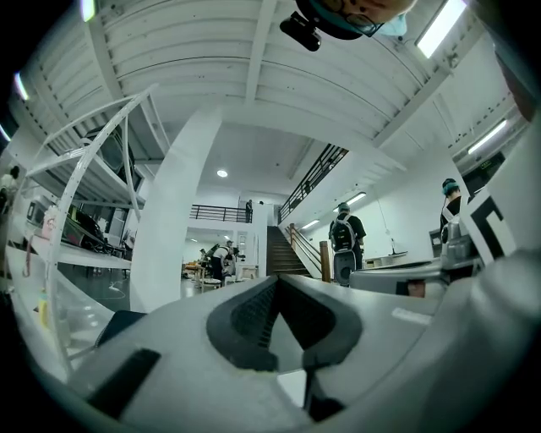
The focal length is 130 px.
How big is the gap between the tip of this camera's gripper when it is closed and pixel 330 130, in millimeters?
2095

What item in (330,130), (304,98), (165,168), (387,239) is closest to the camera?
(165,168)

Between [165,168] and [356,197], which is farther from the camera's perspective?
[356,197]

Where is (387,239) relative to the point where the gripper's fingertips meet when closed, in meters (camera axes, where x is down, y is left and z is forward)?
(0.569, -2.768, 2.402)

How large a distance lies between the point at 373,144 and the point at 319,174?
1881mm

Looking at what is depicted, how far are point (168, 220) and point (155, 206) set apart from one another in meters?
0.115

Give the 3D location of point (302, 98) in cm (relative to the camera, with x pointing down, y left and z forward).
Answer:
(-147.5, -34.7, 126.9)

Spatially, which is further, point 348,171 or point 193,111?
point 348,171

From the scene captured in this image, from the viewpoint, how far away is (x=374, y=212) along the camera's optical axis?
115.66 inches

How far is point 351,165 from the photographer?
2.345 m

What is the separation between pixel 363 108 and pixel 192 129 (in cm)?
213.0

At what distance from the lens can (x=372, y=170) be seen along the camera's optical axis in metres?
2.515

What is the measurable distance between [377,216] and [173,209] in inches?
157.93

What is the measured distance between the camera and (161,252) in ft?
1.913

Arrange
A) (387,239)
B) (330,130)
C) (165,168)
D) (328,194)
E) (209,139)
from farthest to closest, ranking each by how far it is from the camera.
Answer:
(328,194) > (387,239) > (330,130) > (209,139) > (165,168)

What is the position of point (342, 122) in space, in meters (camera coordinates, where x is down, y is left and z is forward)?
(-1.382, -1.014, 1.527)

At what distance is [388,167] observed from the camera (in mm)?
2344

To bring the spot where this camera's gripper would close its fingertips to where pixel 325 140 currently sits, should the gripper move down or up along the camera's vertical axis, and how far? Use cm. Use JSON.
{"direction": "up", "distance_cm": 109.3}

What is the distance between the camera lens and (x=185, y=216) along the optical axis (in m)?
0.795

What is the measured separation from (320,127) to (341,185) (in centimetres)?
192.4

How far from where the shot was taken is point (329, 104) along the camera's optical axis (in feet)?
4.289

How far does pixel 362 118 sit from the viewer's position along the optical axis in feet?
4.623

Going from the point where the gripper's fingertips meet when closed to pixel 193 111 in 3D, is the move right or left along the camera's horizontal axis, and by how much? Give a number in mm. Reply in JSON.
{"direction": "left", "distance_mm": 1008}

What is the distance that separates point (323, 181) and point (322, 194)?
52.6 centimetres

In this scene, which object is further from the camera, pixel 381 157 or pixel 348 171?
pixel 348 171

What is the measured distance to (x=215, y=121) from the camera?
111.9cm

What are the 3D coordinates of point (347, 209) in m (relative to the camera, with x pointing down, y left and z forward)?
(-0.080, -1.100, 1.796)
